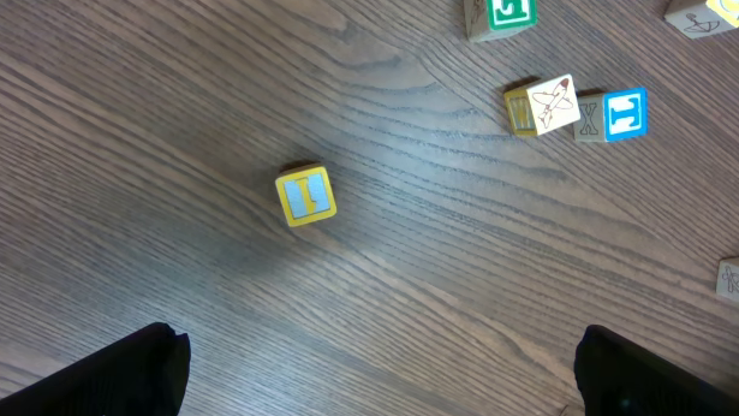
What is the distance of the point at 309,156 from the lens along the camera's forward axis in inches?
9.89

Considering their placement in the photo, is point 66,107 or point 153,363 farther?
point 66,107

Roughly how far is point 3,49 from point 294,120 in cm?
16.3

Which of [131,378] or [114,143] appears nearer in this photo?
[131,378]

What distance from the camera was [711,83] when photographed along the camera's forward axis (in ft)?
0.932

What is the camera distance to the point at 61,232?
0.237 metres

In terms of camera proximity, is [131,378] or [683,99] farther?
[683,99]

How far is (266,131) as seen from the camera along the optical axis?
0.244 meters

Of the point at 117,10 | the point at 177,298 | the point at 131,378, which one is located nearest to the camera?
the point at 131,378

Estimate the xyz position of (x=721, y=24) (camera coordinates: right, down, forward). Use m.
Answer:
(0.225, -0.117, 0.248)

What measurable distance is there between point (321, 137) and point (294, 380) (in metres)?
0.173

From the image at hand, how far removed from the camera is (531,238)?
0.940ft

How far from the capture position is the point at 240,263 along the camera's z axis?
0.258 metres

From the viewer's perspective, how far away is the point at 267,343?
271mm

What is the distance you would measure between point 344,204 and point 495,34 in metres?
0.140

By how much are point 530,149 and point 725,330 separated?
247mm

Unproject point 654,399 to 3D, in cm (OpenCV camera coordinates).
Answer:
(5.0, 3.4, 6.8)

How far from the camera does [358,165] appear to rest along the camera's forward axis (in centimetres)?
25.7

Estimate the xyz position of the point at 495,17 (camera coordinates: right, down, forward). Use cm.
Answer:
(7.2, -10.9, 22.3)

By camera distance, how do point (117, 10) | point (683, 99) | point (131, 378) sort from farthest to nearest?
point (683, 99) → point (117, 10) → point (131, 378)

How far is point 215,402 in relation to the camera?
273 millimetres

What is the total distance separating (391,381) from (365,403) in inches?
0.99

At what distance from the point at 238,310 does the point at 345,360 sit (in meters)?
0.084
